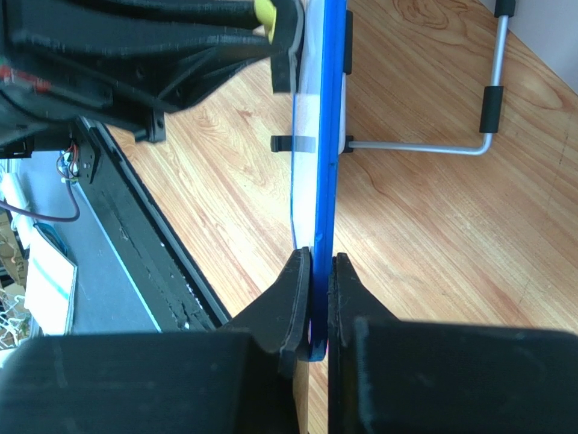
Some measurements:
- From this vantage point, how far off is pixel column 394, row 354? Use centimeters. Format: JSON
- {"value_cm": 3}
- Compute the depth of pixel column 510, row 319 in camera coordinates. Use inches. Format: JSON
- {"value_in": 9}
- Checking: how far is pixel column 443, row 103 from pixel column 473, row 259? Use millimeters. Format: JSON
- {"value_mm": 103}
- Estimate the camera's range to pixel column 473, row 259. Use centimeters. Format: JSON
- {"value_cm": 25}
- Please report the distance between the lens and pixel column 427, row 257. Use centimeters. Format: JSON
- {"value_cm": 27}
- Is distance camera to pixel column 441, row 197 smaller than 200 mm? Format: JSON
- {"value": false}
